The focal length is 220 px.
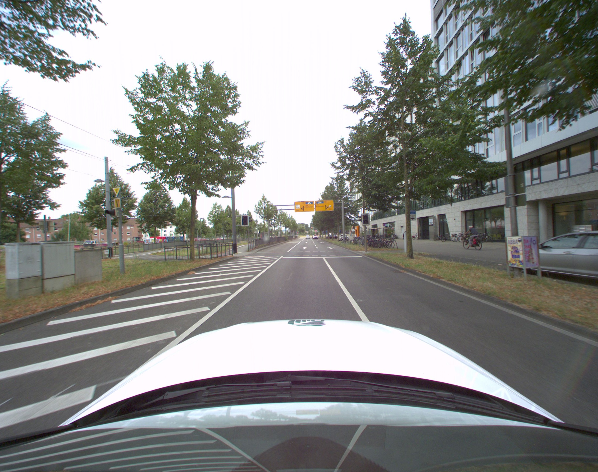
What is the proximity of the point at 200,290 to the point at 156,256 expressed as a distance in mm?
14928

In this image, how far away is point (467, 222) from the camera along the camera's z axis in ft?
87.7

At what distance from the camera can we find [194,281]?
304 inches

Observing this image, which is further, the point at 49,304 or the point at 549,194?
the point at 549,194

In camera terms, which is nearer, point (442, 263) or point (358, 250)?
point (442, 263)

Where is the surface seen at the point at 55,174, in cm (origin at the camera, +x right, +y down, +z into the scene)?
(-1601, -387, 1449)

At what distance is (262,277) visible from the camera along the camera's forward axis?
8.27m

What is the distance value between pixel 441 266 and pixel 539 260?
2.73m

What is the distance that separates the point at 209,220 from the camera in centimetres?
4170

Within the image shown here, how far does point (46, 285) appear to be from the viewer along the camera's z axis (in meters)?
6.05

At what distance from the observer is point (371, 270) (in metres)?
9.46

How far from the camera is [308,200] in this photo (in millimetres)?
36819

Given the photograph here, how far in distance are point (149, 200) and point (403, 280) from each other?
155ft

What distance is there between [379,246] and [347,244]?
23.9 feet

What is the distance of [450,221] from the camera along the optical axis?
29.2 metres

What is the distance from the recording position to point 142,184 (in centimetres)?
1004

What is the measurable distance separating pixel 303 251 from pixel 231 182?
1106 centimetres

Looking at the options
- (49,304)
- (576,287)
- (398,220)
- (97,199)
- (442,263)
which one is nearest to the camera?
(49,304)

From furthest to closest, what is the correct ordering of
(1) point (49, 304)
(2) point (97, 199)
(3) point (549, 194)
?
(2) point (97, 199)
(3) point (549, 194)
(1) point (49, 304)

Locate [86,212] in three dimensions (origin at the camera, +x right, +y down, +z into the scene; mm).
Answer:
(-30089, -3003, 31082)

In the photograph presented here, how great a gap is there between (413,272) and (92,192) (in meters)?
42.5

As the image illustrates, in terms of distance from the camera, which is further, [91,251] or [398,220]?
[398,220]

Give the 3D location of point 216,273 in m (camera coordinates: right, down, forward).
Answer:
(-3.53, 1.57, 9.15)
